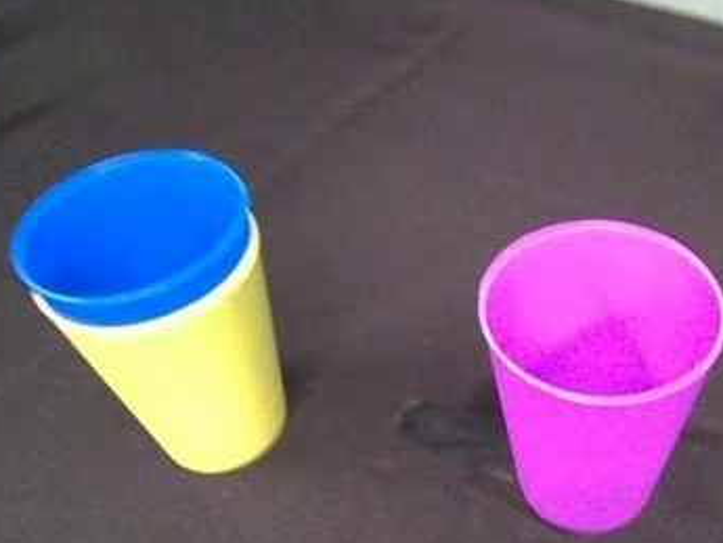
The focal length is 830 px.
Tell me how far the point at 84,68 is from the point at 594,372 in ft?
1.235

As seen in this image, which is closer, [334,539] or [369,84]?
[334,539]

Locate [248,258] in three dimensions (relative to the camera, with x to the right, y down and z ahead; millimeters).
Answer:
(-31, -3, 242)

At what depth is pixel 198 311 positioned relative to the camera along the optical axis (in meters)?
0.230

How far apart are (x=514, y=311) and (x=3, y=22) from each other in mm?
466

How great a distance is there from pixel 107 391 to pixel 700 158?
280 millimetres

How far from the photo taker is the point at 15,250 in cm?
23.8

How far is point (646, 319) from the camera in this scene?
0.241 meters

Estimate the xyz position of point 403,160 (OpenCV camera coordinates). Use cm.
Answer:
(2.1, -5.4, 41.0)

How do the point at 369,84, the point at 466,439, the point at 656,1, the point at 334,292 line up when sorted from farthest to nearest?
the point at 656,1
the point at 369,84
the point at 334,292
the point at 466,439

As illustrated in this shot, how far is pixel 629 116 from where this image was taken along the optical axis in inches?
16.18

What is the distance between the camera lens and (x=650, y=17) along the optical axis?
47.8 centimetres

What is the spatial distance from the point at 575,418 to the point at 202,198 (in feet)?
0.448

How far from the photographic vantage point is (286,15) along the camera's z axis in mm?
537

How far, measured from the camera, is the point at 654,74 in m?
0.435

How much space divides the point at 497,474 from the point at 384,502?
0.039 meters

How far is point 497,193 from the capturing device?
1.249ft

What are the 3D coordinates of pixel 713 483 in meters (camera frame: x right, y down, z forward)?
(0.116, 0.070, 0.255)

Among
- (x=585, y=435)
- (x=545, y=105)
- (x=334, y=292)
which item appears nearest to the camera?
(x=585, y=435)

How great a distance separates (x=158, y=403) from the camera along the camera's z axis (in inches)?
10.05

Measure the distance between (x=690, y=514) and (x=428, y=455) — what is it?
0.089 m

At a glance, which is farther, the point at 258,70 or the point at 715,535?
the point at 258,70

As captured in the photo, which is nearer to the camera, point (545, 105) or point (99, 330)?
point (99, 330)
